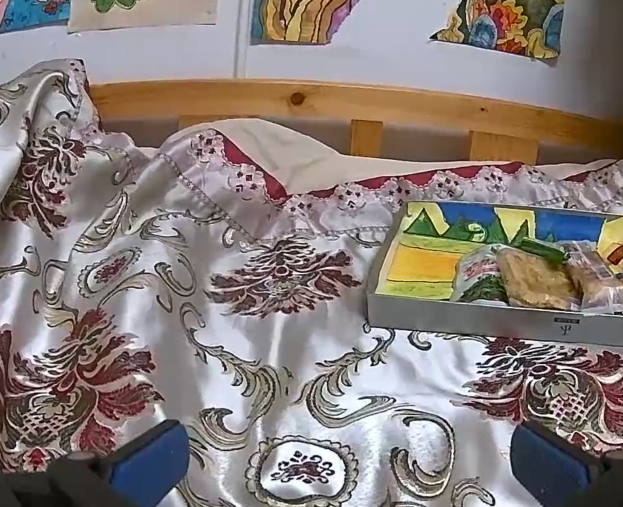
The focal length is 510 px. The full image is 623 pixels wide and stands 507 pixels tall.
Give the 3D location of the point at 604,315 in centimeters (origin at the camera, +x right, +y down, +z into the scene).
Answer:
(25.8, 5.0, 38.9)

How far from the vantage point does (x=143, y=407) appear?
265mm

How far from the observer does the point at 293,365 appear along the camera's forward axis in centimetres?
37.9

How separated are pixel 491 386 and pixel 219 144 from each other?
1.415ft

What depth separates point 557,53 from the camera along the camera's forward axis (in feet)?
2.524

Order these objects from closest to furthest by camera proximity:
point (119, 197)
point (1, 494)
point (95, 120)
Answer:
point (1, 494), point (119, 197), point (95, 120)

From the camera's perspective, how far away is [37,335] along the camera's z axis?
0.366 metres

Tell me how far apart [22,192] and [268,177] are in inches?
11.60

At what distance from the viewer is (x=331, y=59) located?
0.772 m

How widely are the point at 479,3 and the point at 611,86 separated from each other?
29.3 cm

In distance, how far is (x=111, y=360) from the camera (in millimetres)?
302

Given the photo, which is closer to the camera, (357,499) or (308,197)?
(357,499)

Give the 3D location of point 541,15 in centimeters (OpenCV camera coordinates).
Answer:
(38.9, -42.8, 74.8)

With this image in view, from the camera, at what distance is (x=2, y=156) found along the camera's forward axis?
0.406m

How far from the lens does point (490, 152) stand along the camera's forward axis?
2.506 feet

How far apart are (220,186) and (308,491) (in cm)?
42.9

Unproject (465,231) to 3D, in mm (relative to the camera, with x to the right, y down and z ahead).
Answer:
(197, -31, 630)

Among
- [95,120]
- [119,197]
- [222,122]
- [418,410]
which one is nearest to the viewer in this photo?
[418,410]

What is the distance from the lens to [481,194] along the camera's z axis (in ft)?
2.184

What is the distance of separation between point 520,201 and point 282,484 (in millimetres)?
554

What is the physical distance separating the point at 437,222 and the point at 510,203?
118 millimetres

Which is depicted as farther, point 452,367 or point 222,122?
point 222,122

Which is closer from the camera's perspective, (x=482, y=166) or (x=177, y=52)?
(x=482, y=166)
